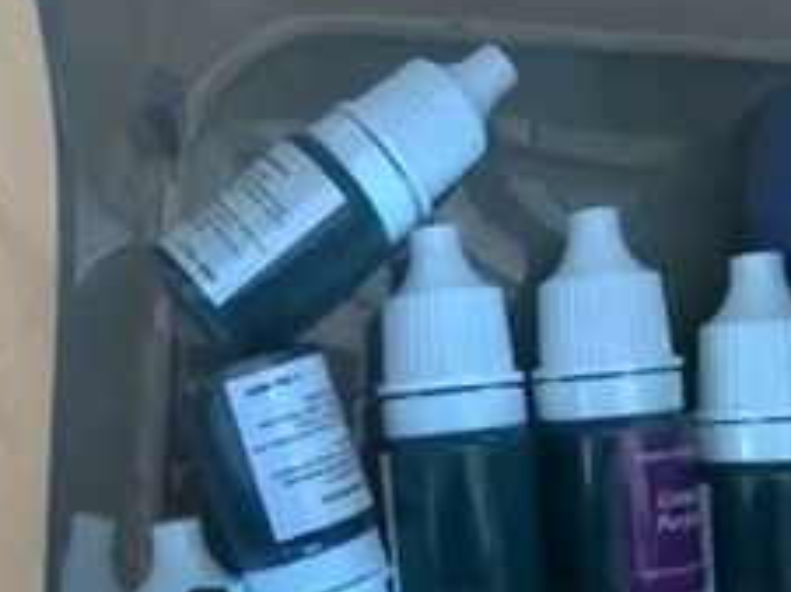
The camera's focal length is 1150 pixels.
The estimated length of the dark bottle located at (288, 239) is 2 in.
